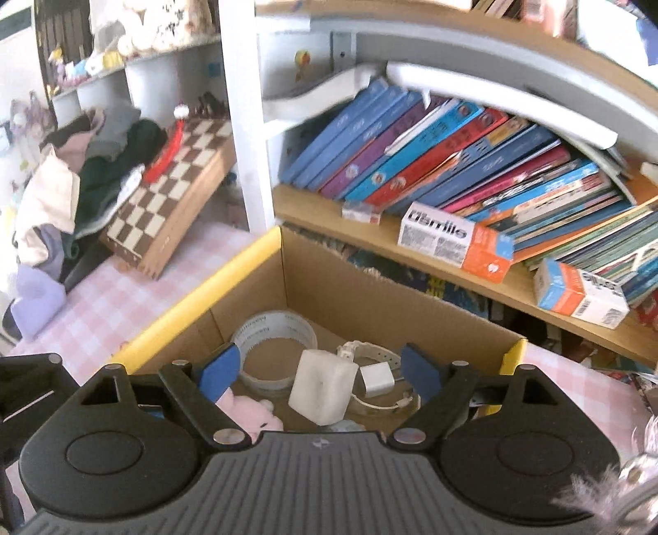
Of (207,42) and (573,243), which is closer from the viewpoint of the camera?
(573,243)

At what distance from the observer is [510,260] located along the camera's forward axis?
1.020 ft

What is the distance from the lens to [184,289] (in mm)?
388

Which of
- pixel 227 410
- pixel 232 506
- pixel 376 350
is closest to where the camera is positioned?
pixel 232 506

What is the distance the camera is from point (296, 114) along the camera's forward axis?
0.350 m

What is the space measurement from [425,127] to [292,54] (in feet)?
0.812

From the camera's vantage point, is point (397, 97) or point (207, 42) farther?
point (207, 42)

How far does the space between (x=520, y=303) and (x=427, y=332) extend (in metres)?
0.173

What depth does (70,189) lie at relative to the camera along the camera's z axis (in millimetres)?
370

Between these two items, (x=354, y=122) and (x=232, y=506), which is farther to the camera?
(x=354, y=122)

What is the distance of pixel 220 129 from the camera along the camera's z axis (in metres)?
0.433

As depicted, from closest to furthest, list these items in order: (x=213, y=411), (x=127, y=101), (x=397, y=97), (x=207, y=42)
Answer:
1. (x=213, y=411)
2. (x=397, y=97)
3. (x=207, y=42)
4. (x=127, y=101)

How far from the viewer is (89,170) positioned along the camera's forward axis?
410 millimetres

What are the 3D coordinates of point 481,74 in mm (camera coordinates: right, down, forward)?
(255, -311, 355)

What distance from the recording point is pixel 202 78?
65.3 cm

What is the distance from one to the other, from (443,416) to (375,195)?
1.265 ft

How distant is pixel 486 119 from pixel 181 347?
0.386m

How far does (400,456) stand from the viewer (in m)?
0.049

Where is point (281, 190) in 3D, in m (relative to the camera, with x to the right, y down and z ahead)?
(-0.059, -0.135, 0.485)

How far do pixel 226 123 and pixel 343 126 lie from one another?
19.3 centimetres

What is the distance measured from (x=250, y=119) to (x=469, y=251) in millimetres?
308

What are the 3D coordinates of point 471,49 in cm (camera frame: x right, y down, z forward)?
(23.7, -34.5, 33.4)

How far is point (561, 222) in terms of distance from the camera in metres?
0.291
